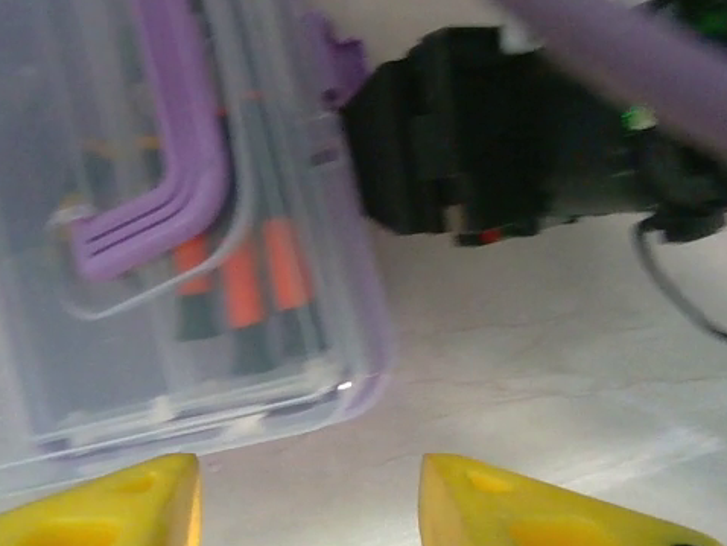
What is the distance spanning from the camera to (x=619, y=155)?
0.529ft

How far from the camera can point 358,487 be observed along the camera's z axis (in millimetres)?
294

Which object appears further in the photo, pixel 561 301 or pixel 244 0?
pixel 561 301

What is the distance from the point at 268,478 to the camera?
0.298 m

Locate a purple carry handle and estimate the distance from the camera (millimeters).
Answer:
(187, 122), 188 millimeters

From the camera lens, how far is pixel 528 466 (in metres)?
0.288

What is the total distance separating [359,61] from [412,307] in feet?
0.392

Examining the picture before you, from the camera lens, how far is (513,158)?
0.609 ft

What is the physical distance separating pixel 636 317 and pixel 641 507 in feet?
0.283

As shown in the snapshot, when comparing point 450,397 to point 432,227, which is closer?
point 432,227

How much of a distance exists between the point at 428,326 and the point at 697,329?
119 millimetres

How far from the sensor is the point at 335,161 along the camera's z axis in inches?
8.18

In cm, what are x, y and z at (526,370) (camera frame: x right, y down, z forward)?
(7.6, 4.5, 28.8)

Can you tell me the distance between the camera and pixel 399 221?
0.691 ft

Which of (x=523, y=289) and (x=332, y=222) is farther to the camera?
(x=523, y=289)

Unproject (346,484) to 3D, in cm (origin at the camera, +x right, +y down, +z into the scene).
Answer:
(-0.9, 10.3, 29.5)

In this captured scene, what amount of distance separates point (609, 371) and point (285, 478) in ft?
0.531

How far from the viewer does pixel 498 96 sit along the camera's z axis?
18.0 centimetres
